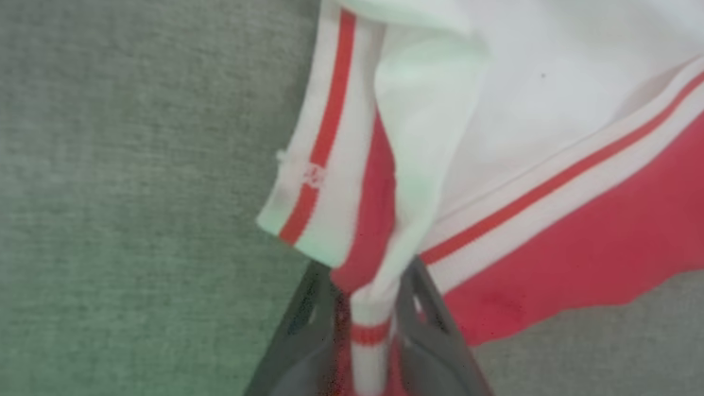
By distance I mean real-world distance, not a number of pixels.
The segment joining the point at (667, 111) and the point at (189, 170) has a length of 5.3 in.
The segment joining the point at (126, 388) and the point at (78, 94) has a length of 2.6 in.
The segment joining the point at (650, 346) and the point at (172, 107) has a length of 6.8 in.
